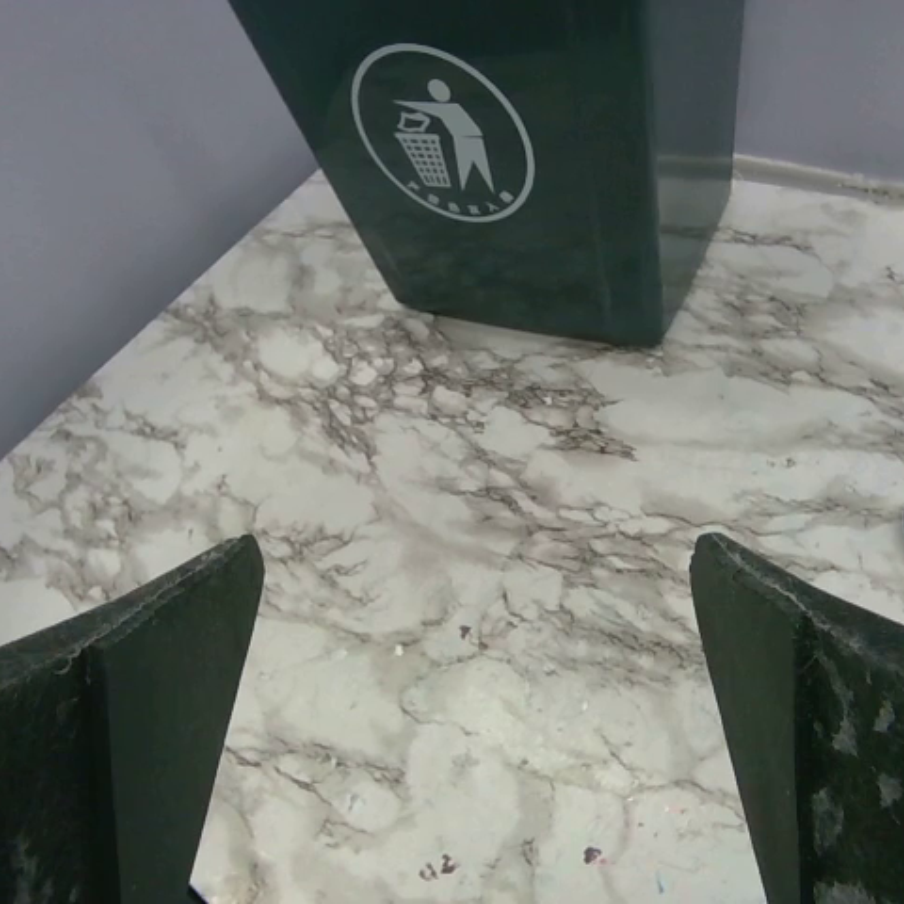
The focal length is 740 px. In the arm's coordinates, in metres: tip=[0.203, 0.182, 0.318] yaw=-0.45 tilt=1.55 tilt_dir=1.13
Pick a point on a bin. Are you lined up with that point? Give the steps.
Bin: pixel (526, 155)
Going straight down, the gripper lands at: (627, 856)
Offset right in the picture ≈ -0.004 m
Offset up in the picture ≈ 0.357 m
Picture right, in the arm's axes = (cos(yaw), sin(yaw)) = (cos(-0.45), sin(-0.45)) = (0.900, -0.435)
Picture up, in the arm's axes = (-sin(yaw), cos(yaw)) = (0.435, 0.900)
Move = offset right × picture right + offset up × picture up = -0.004 × (0.900, -0.435) + 0.357 × (0.435, 0.900) = (0.152, 0.323) m
Target = tip + move = (0.203, 0.182) + (0.152, 0.323) = (0.355, 0.505) m
Distance to move = √(0.152² + 0.323²) = 0.357 m
Lined up (within 0.02 m)? 0.357 ≥ 0.02, so no
